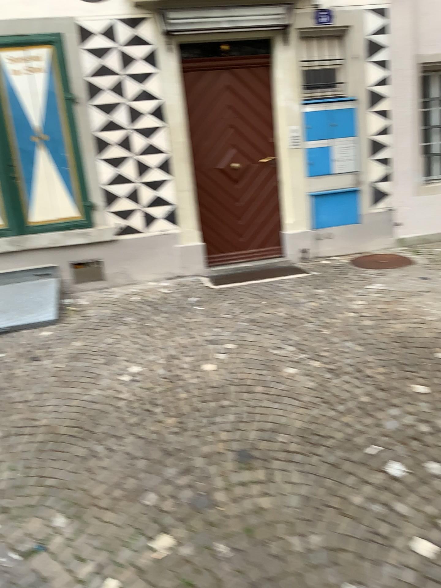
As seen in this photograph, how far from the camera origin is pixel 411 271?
16.2 ft

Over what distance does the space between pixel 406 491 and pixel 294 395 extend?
0.92 m

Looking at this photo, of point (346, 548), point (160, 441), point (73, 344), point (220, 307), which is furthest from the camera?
point (220, 307)

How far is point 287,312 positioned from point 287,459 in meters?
1.93

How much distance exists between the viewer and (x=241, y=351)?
352 cm

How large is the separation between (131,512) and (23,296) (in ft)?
10.8

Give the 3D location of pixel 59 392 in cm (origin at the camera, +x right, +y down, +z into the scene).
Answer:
(-108, 67, 327)

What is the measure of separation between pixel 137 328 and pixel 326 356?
170cm

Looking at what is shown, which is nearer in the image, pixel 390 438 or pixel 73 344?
pixel 390 438

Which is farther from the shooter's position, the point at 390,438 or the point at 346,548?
the point at 390,438

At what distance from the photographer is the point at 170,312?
451 centimetres

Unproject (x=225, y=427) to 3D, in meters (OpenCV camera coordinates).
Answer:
(0.02, 0.73, 2.66)

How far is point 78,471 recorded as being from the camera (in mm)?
2449

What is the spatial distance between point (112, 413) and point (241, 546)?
1.30 m

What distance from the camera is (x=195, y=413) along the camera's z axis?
9.25ft

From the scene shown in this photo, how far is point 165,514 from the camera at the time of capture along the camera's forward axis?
210 centimetres

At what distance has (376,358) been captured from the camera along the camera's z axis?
3203 millimetres

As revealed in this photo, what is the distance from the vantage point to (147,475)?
2.36 metres

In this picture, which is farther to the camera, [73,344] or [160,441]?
[73,344]

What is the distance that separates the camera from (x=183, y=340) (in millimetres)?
3852

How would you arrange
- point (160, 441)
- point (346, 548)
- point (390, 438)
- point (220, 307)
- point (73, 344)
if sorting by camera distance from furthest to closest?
1. point (220, 307)
2. point (73, 344)
3. point (160, 441)
4. point (390, 438)
5. point (346, 548)

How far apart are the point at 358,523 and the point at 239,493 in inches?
20.4

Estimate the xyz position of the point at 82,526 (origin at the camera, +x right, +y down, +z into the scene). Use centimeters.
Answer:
(-59, 100, 209)
